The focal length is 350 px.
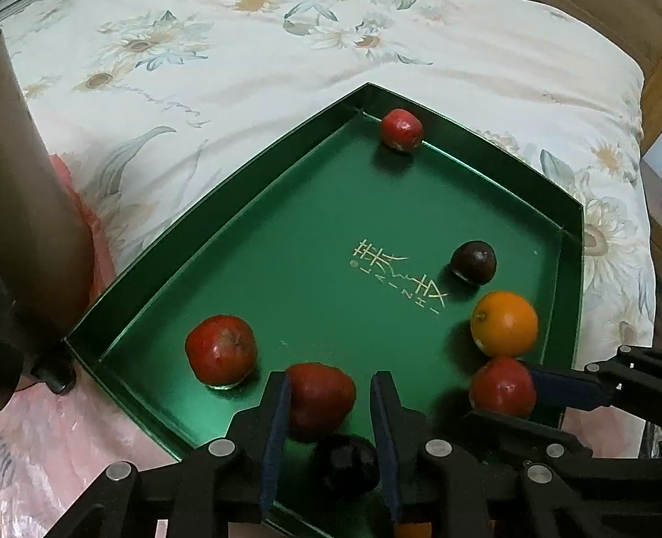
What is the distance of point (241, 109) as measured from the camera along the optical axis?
256 millimetres

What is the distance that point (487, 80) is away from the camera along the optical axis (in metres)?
0.37

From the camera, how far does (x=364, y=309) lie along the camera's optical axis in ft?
0.60

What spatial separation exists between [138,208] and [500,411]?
0.771ft

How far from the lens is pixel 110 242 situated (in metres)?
0.18

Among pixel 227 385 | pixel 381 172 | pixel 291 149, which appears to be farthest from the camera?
pixel 381 172

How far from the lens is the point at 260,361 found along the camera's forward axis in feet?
0.52

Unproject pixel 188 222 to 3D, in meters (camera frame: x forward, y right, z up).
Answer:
(0.169, -0.074, 0.025)

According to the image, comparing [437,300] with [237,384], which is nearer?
[237,384]

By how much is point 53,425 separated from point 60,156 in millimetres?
209

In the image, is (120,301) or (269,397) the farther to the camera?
(120,301)

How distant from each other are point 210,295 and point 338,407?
91 mm

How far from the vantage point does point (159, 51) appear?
311 mm

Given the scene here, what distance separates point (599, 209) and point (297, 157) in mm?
301

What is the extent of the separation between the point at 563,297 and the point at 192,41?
463 mm

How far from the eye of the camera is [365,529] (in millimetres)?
119

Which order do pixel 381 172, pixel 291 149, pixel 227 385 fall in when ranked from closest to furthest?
pixel 227 385, pixel 291 149, pixel 381 172

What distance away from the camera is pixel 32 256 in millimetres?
116

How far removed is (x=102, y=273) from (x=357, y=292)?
5.93 inches

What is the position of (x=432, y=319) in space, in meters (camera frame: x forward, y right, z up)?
(0.185, 0.056, -0.028)

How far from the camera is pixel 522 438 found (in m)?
0.11

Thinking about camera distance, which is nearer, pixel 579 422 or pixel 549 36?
pixel 579 422

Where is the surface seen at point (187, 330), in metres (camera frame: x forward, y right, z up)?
(0.161, -0.072, -0.030)
